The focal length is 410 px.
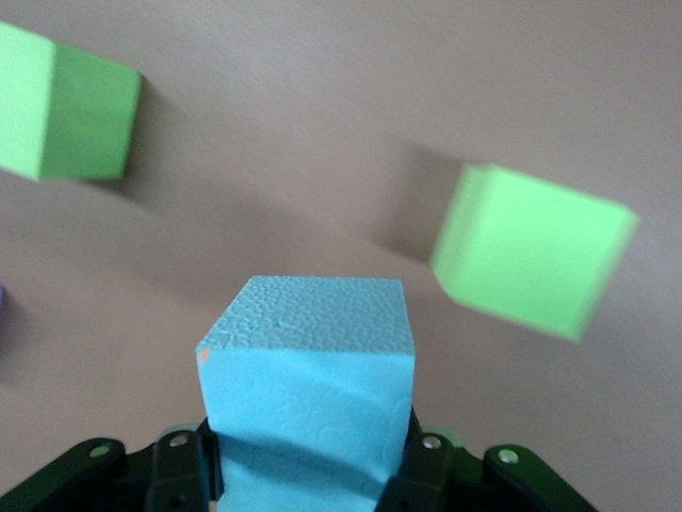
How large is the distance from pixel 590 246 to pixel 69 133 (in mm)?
243

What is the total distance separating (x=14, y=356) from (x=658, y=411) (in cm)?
42.1

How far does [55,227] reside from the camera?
0.26 meters

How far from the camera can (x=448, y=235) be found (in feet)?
0.77

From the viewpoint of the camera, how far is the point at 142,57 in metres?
0.23

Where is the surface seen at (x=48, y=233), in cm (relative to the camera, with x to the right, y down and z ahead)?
(-18.6, -1.7, 25.7)

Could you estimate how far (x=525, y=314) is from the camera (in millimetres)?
182

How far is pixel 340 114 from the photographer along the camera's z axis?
8.93 inches

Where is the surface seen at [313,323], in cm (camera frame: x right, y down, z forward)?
(-0.9, 1.8, 12.0)

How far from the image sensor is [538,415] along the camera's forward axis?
259 millimetres

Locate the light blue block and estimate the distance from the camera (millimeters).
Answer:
[308,388], 107 millimeters

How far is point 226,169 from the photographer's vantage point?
239 millimetres

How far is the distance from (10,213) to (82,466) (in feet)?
0.74

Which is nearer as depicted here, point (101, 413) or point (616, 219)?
point (616, 219)

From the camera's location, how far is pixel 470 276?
18.1cm

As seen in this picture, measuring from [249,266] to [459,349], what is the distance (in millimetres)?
138

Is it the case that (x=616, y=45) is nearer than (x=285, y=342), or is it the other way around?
(x=285, y=342)

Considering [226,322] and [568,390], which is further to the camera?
[568,390]
